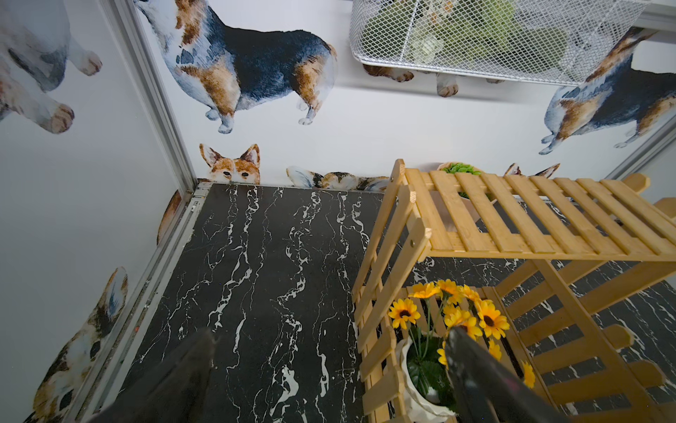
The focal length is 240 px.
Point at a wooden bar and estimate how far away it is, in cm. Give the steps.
Pixel: (526, 226)
Endpoints: (489, 174), (544, 252)
Apparent span = sqrt((544 - 489)**2 + (252 - 174)**2) = 95 px
True span ~ 9.1 cm
Depth = focal length * true span / apparent span = 240 * 9.1 / 95 = 23.0 cm
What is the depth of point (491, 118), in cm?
55.3
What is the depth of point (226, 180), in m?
0.633
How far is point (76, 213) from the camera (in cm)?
33.6
